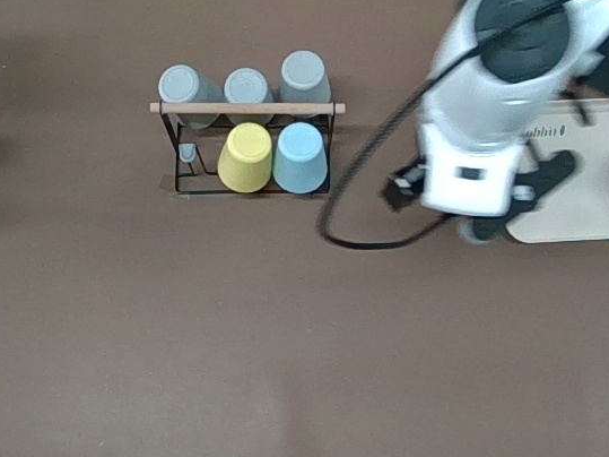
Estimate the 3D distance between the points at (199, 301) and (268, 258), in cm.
11.6
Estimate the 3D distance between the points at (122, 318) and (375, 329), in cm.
35.9
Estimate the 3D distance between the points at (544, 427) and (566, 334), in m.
0.131
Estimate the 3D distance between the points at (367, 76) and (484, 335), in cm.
42.9
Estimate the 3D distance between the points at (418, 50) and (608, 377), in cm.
55.6
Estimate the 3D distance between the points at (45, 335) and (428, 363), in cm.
53.9
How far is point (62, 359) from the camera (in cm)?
102.8
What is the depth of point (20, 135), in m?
1.140
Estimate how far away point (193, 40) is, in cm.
119.0
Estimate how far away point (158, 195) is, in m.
1.105
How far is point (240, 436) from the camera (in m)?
0.995
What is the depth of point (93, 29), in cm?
119.5
